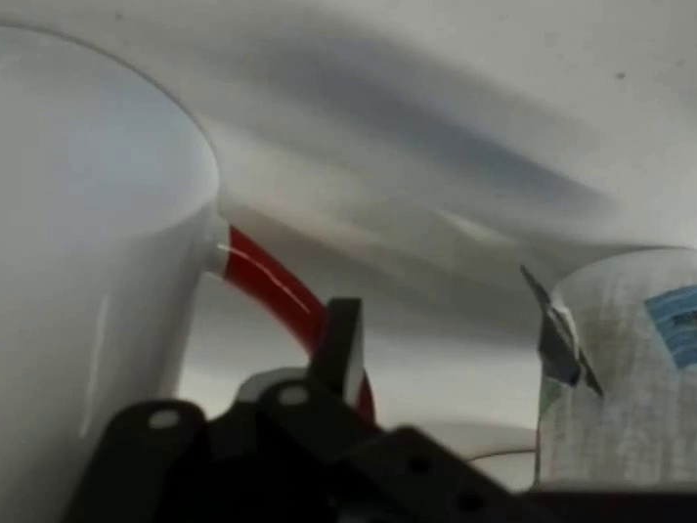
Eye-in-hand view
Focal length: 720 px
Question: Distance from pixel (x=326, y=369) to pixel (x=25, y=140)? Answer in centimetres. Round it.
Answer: Roughly 7cm

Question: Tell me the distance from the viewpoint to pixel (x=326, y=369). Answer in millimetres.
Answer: Roughly 127mm

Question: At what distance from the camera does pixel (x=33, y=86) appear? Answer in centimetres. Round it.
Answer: Roughly 14cm

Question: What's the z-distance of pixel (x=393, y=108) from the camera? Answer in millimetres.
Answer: Roughly 153mm

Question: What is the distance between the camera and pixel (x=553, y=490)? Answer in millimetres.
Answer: Roughly 95mm

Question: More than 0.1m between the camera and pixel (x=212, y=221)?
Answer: Yes

